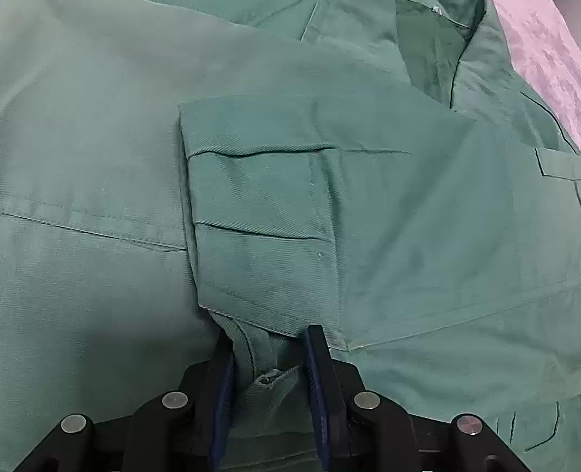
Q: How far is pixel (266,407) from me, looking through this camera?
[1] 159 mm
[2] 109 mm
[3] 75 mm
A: [2] 109 mm
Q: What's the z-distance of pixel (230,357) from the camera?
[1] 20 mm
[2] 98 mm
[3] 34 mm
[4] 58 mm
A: [2] 98 mm
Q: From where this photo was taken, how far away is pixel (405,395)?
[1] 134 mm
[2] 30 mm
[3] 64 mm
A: [1] 134 mm
